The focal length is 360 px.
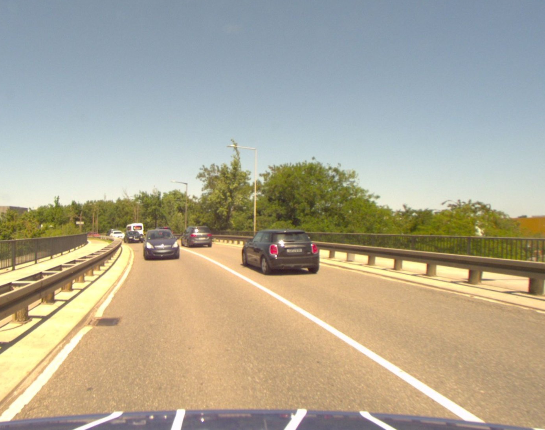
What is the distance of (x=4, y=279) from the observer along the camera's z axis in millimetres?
8833

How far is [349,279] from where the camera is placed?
11315mm

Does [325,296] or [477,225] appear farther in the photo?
[477,225]

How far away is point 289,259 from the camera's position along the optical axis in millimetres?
10191

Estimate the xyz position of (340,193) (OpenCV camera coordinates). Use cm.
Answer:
(571, -190, 3516)

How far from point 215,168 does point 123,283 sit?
35.9 metres

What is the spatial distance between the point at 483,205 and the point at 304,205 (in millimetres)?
21272

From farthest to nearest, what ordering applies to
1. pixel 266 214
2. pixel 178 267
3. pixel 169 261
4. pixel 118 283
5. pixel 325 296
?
pixel 266 214
pixel 169 261
pixel 178 267
pixel 118 283
pixel 325 296

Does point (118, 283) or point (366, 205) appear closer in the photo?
point (118, 283)

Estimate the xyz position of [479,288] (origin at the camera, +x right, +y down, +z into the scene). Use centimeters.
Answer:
(441, 167, 931)

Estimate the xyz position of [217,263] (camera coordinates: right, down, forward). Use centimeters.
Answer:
(-244, 208, 1531)

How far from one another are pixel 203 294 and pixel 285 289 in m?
2.13

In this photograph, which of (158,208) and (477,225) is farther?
(158,208)

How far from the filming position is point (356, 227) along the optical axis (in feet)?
112

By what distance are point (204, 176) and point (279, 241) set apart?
34.6 meters

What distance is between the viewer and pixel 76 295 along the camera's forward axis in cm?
731

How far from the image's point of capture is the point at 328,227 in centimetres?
3375

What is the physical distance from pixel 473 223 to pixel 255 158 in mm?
21825

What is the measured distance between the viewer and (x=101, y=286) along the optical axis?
8.85m

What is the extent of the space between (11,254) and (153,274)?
4785 millimetres

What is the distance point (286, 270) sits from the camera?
10120 mm

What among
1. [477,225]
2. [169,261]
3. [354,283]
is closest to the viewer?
[354,283]

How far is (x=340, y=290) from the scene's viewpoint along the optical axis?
9.41 metres
